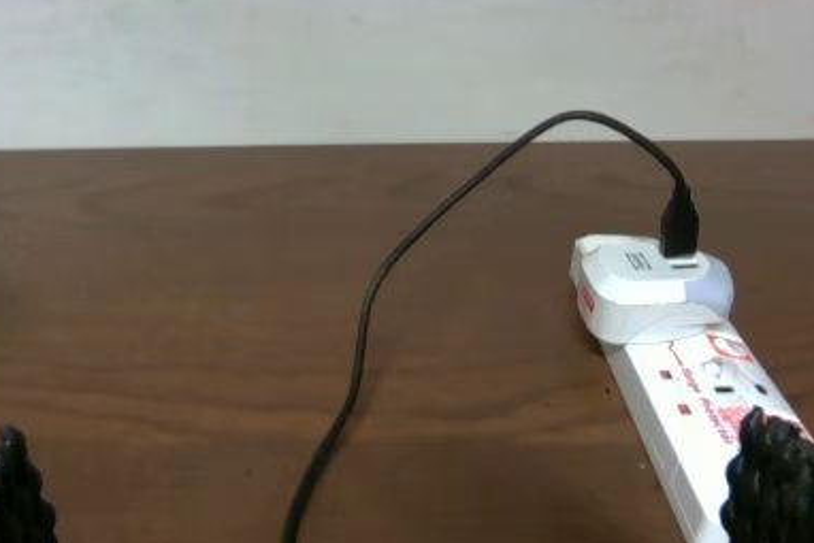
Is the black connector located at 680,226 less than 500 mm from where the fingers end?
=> yes
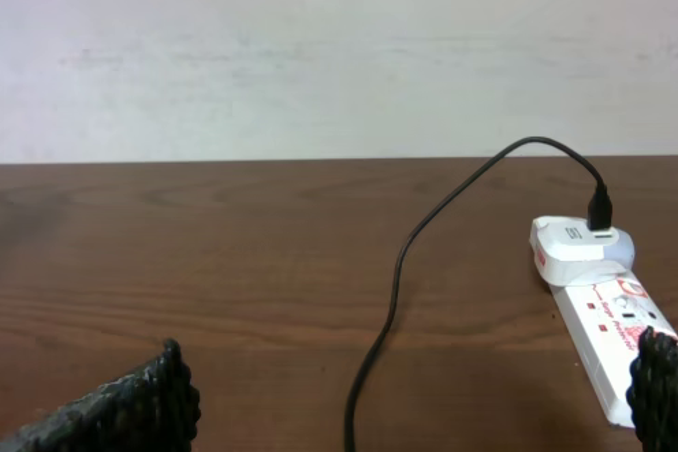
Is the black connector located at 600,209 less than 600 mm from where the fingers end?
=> yes
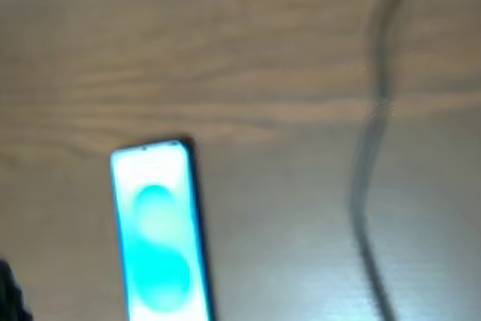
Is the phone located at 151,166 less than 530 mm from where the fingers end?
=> yes
